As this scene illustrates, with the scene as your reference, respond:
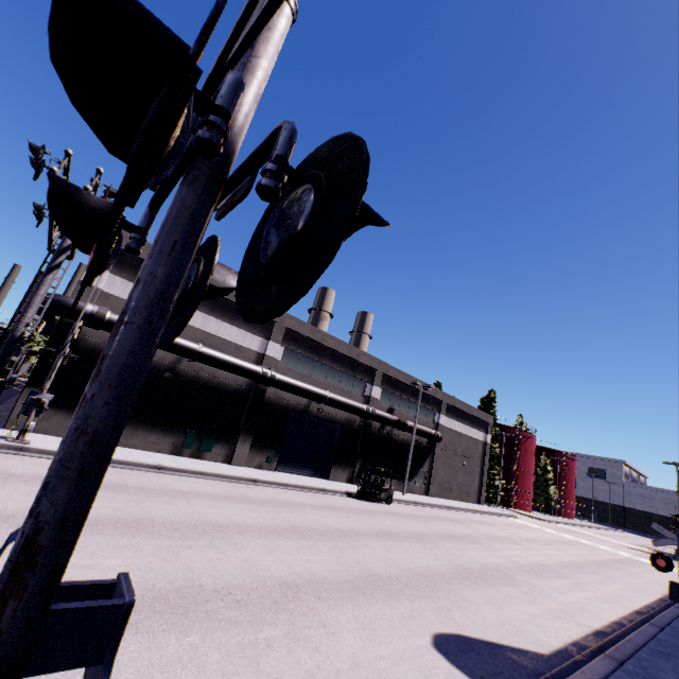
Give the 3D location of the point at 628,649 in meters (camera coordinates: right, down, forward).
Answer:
(6.39, 6.86, 7.51)

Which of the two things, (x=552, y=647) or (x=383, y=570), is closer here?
(x=552, y=647)

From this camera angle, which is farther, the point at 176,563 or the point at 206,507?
the point at 206,507

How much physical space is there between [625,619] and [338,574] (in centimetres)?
978

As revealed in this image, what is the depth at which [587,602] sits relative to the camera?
1159cm

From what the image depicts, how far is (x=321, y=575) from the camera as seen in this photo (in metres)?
8.19

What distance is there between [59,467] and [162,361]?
20.6 metres

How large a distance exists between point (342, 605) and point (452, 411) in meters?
34.6

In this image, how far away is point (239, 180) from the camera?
1.64m

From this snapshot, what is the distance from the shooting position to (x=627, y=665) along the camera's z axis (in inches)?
266

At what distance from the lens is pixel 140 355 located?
137 cm

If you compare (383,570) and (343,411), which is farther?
(343,411)

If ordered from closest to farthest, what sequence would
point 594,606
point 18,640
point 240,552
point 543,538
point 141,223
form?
1. point 18,640
2. point 141,223
3. point 240,552
4. point 594,606
5. point 543,538

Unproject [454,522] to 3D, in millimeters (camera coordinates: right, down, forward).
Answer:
(7730, 12289, 22797)

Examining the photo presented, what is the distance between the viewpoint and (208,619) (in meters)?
5.34

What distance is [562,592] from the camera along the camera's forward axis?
12.0m

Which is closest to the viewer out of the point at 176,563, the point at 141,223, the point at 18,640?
the point at 18,640

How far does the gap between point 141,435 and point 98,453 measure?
67.6 feet

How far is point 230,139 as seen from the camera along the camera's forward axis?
1.69 meters

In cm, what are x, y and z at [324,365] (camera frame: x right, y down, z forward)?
(-124, 210, 2741)

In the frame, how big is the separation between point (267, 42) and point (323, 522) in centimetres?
1475

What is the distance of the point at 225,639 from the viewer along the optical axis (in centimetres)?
496

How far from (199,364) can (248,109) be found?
68.8ft
